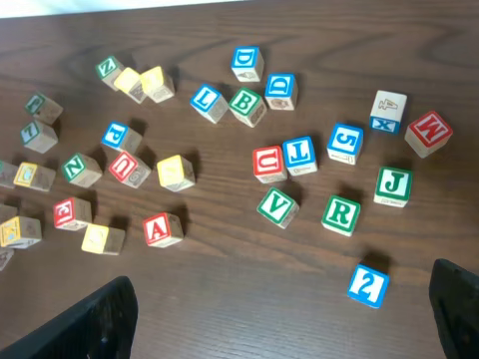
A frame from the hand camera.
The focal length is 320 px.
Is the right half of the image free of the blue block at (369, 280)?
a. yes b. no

b. no

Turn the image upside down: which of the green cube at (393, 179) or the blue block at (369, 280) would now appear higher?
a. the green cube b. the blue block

b. the blue block

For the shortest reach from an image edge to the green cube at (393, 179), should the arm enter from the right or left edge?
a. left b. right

b. right

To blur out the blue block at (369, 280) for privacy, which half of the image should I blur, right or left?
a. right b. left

a. right

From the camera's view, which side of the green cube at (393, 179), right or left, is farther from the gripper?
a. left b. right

b. right

